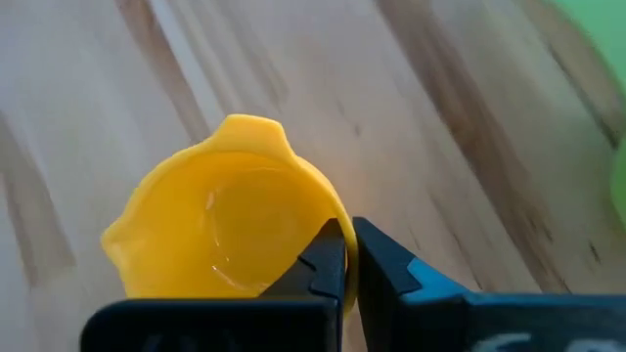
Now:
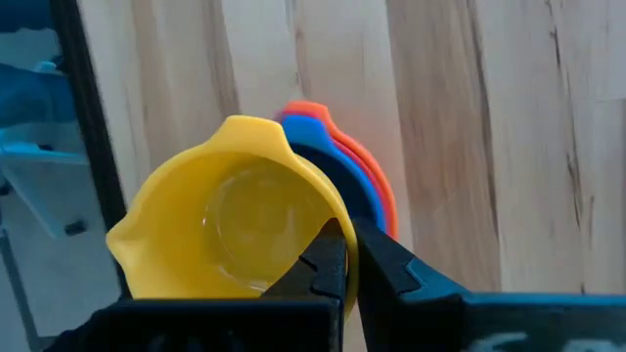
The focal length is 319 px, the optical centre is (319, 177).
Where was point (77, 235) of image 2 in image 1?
out of view
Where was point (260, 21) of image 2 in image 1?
out of view
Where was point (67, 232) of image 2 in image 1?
out of view
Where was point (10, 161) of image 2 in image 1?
out of view
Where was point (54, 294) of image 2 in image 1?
out of view
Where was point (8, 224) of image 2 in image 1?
out of view
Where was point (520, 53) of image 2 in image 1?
out of view
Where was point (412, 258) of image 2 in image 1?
on the gripper
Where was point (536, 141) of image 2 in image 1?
out of view
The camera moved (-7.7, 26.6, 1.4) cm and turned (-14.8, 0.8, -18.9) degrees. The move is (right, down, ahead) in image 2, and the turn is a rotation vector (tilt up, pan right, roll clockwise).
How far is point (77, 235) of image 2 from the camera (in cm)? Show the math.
Match in image 1: out of view, so can't triangulate
Estimated depth ≈ 136.2 cm
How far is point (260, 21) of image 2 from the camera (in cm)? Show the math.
Match in image 1: out of view, so can't triangulate
Estimated depth ≈ 17.4 cm
